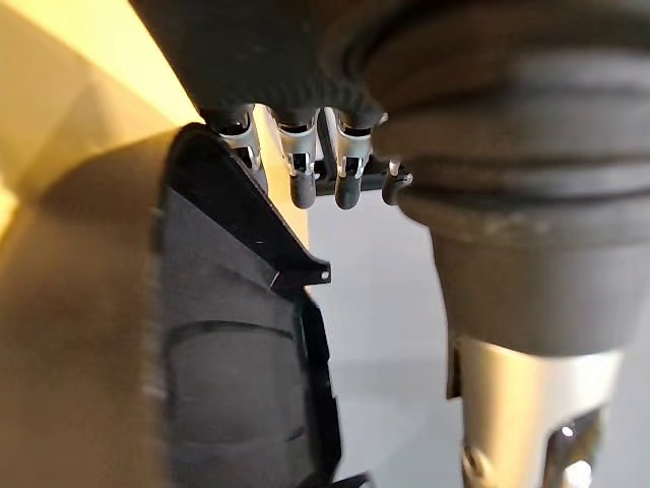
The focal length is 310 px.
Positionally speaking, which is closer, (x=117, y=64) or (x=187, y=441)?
(x=117, y=64)

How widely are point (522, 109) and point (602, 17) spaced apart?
0.011 m

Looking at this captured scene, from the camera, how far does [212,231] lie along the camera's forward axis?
0.553 ft

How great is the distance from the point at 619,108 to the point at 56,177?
12.3 cm

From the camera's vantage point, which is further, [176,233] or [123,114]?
[176,233]

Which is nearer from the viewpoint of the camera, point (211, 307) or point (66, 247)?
point (66, 247)

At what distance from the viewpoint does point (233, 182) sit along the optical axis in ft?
0.454

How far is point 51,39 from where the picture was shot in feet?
0.270

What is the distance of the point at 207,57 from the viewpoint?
0.210 ft

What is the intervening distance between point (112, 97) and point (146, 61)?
30 mm

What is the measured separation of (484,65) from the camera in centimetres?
3.7

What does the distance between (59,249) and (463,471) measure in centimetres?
10.3

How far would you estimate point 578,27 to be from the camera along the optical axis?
0.106 feet

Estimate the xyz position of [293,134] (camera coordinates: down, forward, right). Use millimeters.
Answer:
(-49, 125, -16)

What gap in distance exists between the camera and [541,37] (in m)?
0.034

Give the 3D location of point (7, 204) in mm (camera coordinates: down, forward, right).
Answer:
(-12, 75, -82)

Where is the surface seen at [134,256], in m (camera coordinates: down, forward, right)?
(0.001, 0.069, -0.045)

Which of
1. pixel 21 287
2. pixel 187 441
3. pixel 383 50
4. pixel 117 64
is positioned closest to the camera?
pixel 383 50

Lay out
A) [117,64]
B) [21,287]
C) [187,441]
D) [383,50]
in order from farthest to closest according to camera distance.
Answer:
[187,441] > [117,64] > [21,287] > [383,50]

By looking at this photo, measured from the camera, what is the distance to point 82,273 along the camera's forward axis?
69 millimetres

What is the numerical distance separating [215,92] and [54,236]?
0.054 m

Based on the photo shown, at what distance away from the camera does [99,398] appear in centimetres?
5.8

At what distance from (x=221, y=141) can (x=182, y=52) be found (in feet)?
0.165
